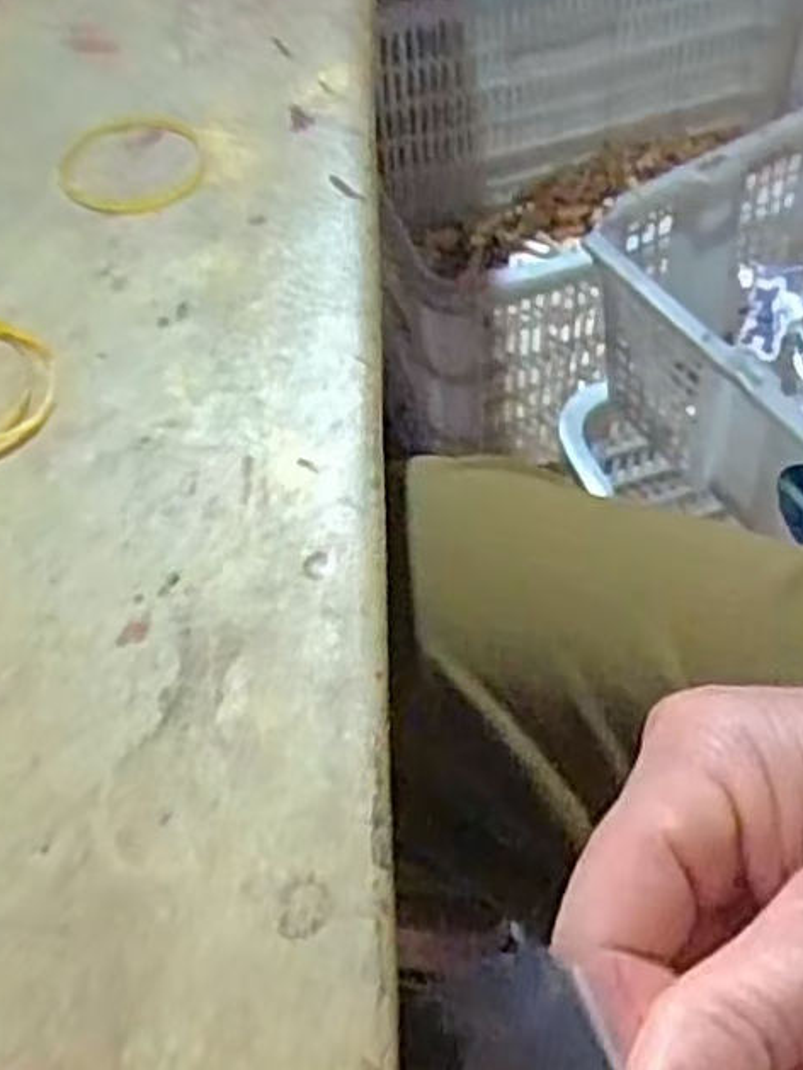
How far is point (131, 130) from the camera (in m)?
0.379
